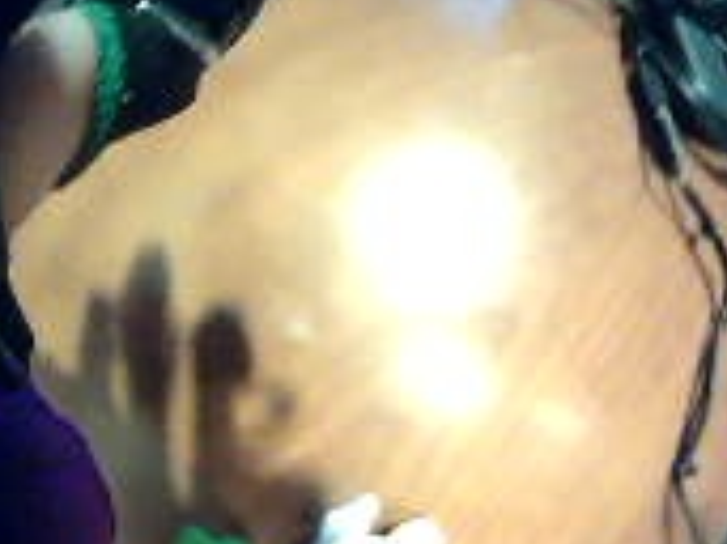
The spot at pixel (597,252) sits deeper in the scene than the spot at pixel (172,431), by 0.033 meters.
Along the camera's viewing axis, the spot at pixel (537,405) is 0.098 meters out.
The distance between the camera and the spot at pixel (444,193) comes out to 0.118 meters.
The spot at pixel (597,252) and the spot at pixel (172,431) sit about 0.175 meters from each other.
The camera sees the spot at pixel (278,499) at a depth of 0.083 meters.
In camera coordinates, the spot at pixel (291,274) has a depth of 0.105 meters.
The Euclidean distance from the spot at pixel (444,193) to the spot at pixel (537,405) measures 0.085 meters.
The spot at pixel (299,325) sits 0.100 meters from the camera.
